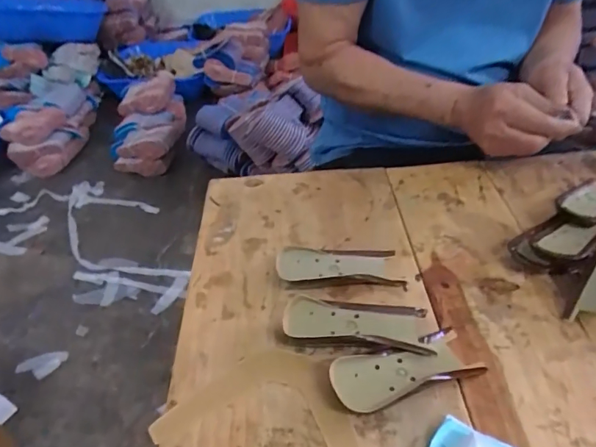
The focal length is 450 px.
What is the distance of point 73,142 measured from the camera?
187.2cm

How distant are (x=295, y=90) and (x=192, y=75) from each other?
0.851m

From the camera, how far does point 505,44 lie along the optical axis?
2.894 ft

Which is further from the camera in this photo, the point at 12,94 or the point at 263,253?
the point at 12,94

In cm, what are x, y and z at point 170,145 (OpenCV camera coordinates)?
(-53.5, -32.3, 185.8)

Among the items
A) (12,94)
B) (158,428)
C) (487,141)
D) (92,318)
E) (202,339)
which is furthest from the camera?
(12,94)

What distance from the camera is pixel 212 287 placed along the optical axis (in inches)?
17.80

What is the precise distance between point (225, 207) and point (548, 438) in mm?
384

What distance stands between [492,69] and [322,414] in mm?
643

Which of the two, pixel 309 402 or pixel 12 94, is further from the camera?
pixel 12 94

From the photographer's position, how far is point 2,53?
85.79 inches

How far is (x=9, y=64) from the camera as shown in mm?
2154

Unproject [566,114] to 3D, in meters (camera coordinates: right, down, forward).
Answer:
(0.308, -0.126, 0.543)

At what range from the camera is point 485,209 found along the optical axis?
545 mm

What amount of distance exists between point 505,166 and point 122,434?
102.8 cm

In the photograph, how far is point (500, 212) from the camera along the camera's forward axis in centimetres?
53.9

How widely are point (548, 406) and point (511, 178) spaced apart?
12.24 inches

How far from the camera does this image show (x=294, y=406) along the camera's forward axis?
1.181 feet

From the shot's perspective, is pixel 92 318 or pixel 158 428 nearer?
pixel 158 428

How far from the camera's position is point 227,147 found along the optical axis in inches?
70.08

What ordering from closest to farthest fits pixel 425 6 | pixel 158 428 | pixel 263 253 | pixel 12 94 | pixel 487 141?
pixel 158 428 < pixel 263 253 < pixel 487 141 < pixel 425 6 < pixel 12 94

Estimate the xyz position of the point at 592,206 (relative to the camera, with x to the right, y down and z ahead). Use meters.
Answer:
(0.307, -0.017, 0.495)

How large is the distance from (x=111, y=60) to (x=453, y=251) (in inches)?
93.00
